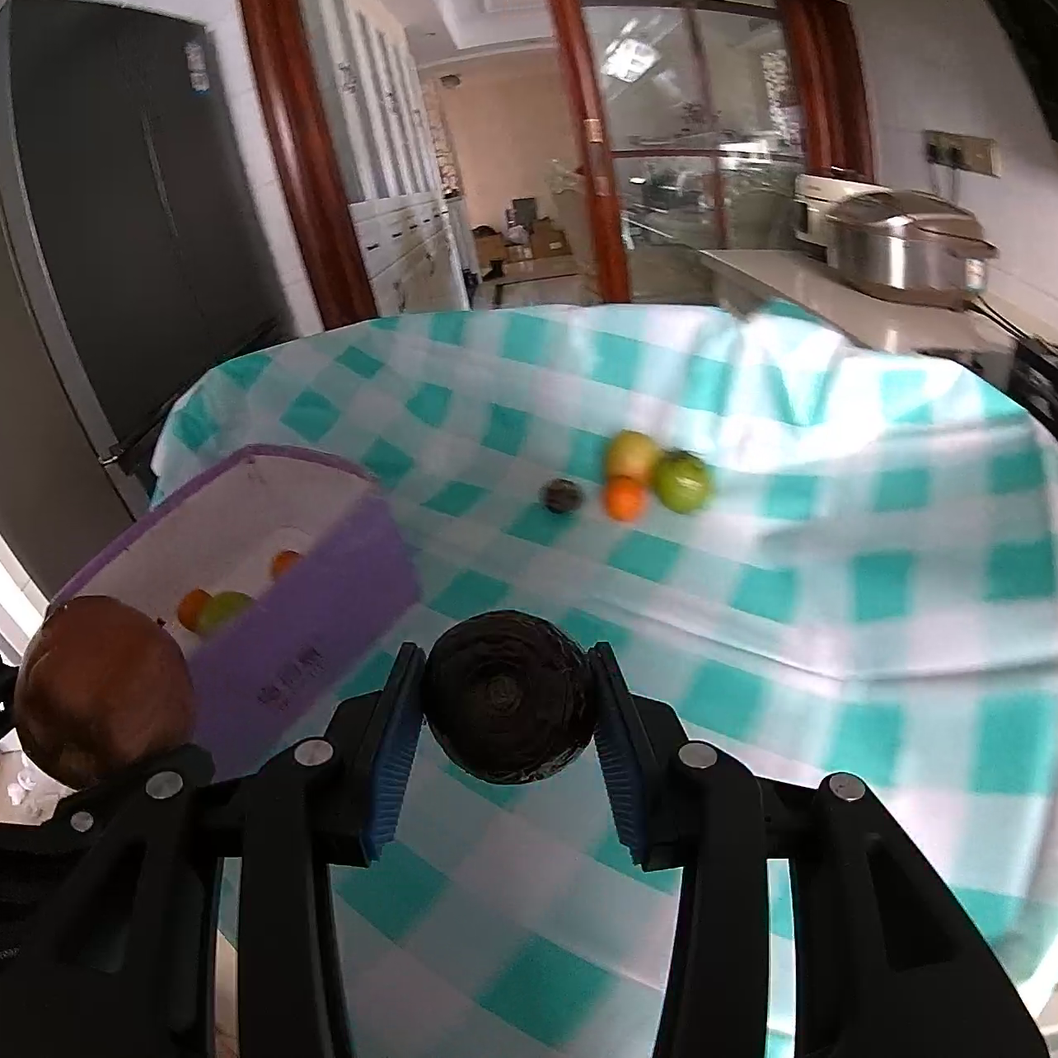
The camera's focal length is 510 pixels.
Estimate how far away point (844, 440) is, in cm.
39.5
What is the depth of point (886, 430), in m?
0.367
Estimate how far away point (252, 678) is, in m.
0.312
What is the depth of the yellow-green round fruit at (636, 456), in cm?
51.0
